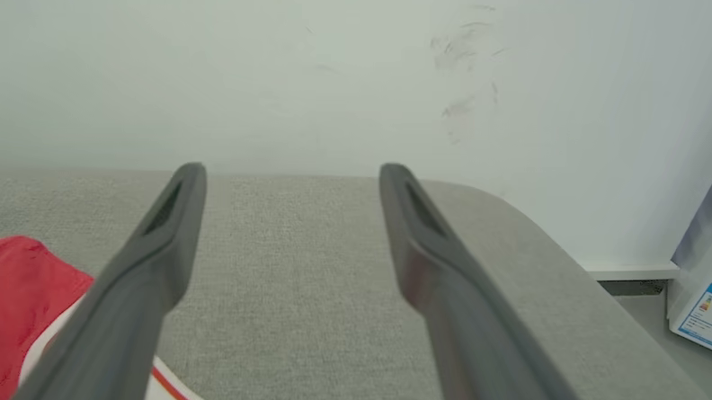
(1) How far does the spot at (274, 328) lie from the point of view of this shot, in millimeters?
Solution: 272 millimeters
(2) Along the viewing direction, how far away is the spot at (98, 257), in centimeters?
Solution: 28.6 centimeters
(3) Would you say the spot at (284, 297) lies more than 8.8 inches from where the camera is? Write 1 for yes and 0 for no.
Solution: 1
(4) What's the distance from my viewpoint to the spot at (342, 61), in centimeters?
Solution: 58.6 centimeters
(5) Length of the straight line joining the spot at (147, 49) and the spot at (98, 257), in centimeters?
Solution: 34.0 centimeters
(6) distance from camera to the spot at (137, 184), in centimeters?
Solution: 39.3 centimeters
